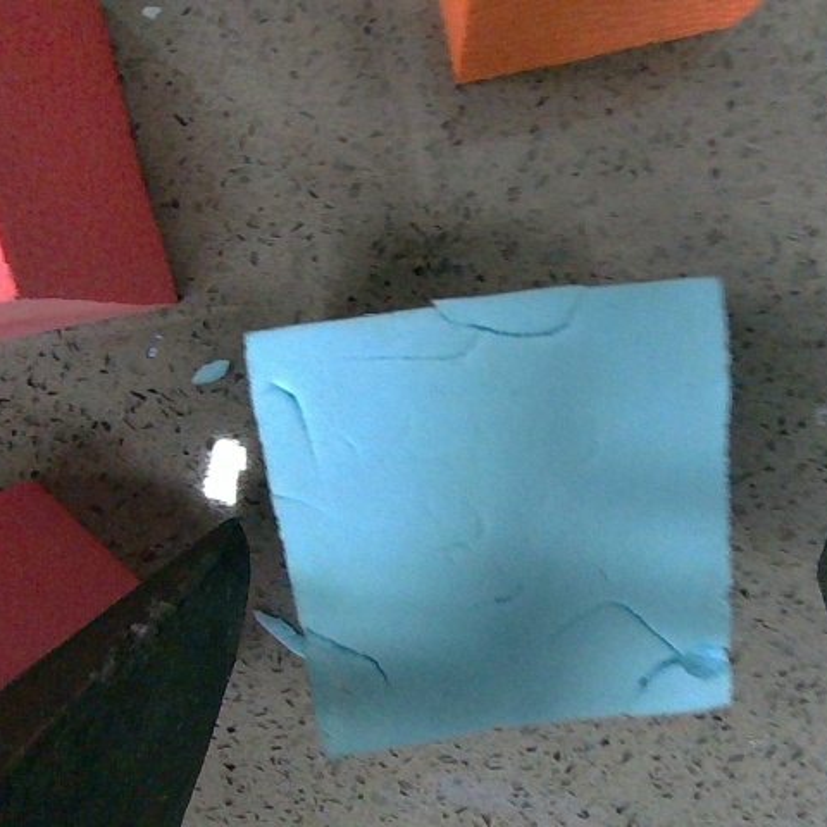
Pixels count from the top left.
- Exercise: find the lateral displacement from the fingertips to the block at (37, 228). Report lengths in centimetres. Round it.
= 7 to the left
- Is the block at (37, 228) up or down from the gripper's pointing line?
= up
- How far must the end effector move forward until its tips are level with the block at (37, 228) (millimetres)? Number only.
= 12
